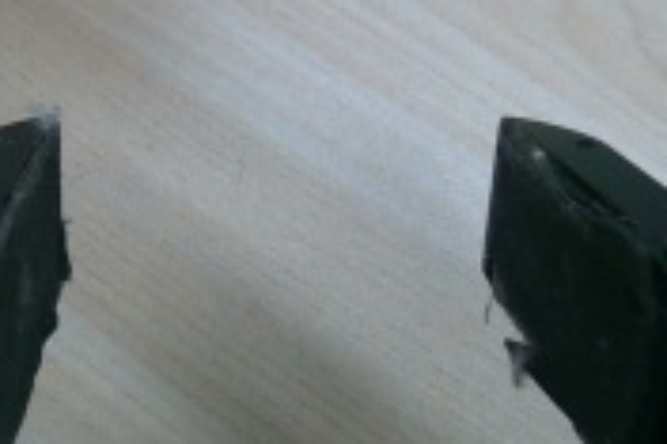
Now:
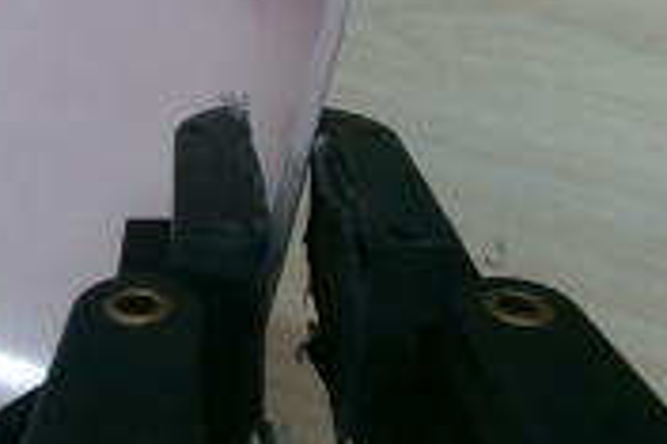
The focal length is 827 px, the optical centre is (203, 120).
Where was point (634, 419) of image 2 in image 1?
on the gripper
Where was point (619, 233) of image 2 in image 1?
out of view
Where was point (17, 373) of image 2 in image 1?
out of view
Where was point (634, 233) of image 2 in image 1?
out of view
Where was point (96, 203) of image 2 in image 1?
out of view
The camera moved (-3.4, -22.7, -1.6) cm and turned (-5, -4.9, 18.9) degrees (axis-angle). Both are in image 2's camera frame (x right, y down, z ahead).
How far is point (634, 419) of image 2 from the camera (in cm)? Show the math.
Same point in image 1: it moves with the camera, so can't triangulate
Depth ≈ 5.9 cm
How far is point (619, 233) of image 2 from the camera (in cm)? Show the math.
Same point in image 1: out of view, so can't triangulate
Depth ≈ 21.2 cm
